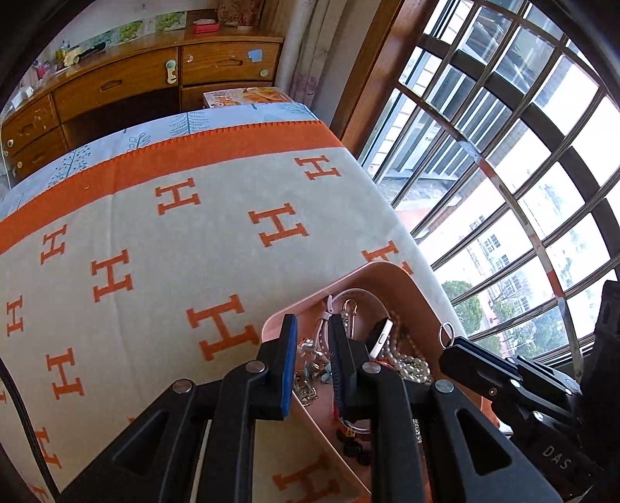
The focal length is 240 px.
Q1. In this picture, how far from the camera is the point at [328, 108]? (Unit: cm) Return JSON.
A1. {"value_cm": 71.5}

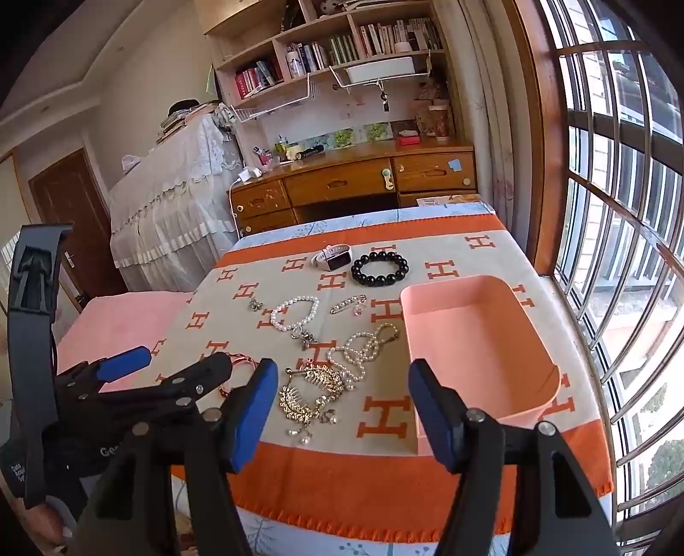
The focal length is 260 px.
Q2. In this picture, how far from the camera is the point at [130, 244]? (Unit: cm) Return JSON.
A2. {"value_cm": 151.5}

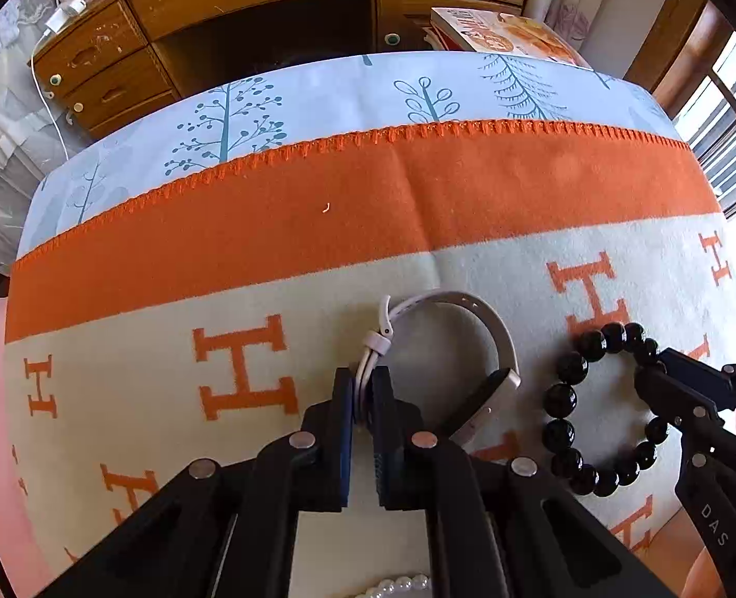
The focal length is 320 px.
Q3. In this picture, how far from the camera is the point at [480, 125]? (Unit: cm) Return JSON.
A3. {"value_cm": 16.0}

